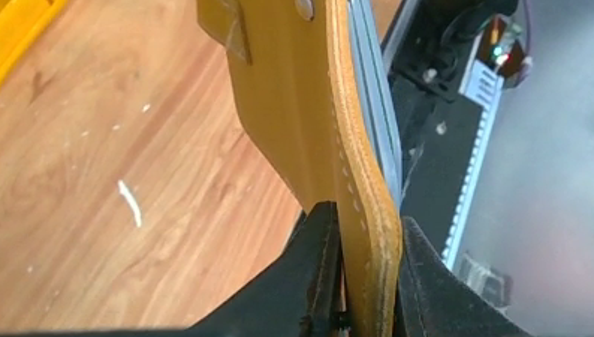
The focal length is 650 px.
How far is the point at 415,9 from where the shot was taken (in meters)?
0.62

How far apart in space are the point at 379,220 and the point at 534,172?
55.7 centimetres

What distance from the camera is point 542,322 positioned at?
1.837ft

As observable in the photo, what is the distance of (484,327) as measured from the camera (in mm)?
83

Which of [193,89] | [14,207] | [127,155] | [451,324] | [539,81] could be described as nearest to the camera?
[451,324]

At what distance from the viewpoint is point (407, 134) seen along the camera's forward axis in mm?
565

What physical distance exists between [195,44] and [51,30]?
0.10 metres

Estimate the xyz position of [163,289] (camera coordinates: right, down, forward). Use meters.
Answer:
(-0.086, 0.080, 0.444)

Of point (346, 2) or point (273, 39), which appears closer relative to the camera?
point (346, 2)

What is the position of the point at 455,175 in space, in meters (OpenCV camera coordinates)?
(0.144, 0.007, 0.573)

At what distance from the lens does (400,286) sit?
4.00 inches

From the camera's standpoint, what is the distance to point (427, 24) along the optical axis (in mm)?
612

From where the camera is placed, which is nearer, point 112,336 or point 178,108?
point 112,336

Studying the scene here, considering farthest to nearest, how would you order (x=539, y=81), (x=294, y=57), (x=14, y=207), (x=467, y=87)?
(x=539, y=81), (x=467, y=87), (x=14, y=207), (x=294, y=57)

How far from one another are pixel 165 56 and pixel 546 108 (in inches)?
15.61

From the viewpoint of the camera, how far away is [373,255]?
0.11 metres

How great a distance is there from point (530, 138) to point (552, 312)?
0.568 ft

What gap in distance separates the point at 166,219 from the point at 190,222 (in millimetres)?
16

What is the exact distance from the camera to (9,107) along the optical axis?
44.3 centimetres

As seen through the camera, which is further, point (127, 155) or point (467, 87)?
point (467, 87)

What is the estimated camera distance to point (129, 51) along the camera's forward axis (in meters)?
0.49

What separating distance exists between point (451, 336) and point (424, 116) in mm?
513

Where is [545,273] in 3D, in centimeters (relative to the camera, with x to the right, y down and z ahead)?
(23.1, 9.8, 58.1)
